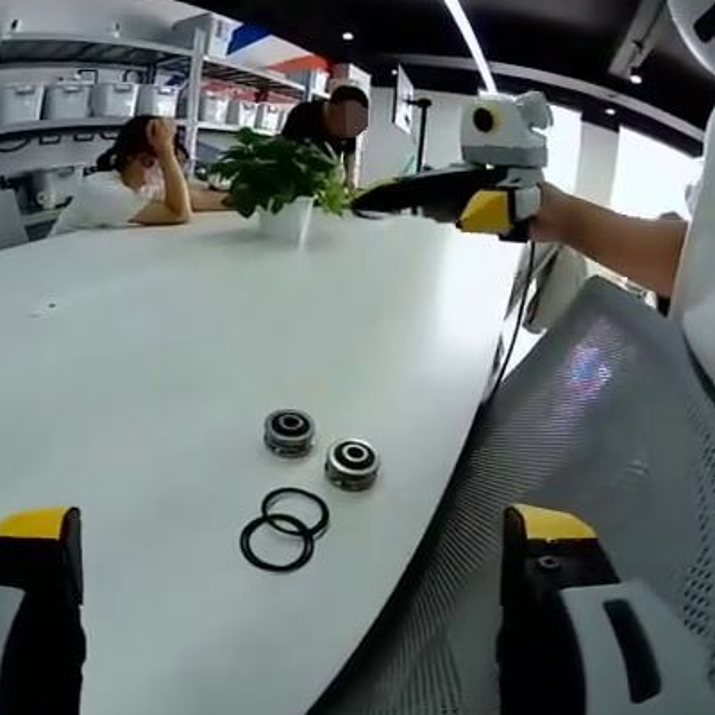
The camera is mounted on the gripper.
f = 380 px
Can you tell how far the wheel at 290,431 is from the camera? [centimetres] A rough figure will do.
Around 29 cm.

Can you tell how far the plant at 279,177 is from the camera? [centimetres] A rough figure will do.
Around 88 cm.

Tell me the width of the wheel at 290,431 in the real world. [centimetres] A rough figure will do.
Around 4 cm.

